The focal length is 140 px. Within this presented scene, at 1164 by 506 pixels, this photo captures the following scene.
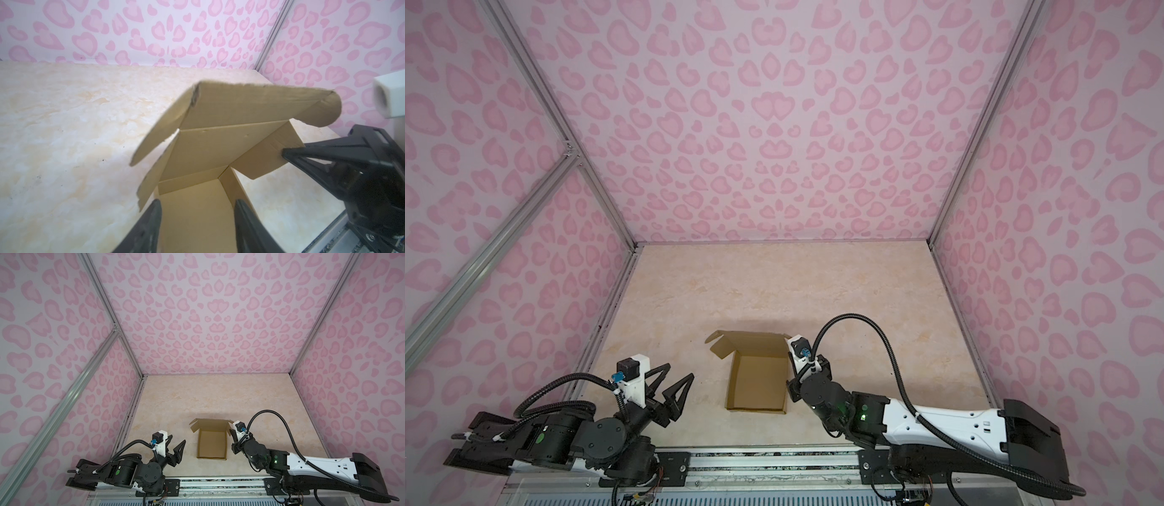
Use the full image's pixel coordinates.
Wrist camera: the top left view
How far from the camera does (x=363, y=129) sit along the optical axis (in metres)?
0.179

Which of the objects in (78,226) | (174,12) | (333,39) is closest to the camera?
(78,226)

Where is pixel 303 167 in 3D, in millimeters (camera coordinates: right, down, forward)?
(143, 52, 192)

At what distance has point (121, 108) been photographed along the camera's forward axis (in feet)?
1.346

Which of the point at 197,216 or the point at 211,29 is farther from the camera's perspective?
the point at 211,29

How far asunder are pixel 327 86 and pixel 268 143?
0.704m

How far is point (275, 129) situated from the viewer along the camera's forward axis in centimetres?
18.9

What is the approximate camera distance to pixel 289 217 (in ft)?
1.008

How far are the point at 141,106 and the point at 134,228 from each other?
410 millimetres

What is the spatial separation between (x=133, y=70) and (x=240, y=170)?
1.763 feet

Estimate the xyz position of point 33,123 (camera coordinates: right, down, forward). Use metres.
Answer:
(-0.369, -0.005, 0.316)

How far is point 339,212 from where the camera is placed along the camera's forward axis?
1.138ft

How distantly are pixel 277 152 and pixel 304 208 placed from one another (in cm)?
23.3

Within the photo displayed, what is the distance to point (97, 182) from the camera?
0.267m

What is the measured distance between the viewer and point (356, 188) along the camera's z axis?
0.158 m

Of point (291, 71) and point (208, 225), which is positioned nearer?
point (208, 225)

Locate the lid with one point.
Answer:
(240, 114)

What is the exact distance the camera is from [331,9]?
61.2cm

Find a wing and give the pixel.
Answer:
(153, 142)
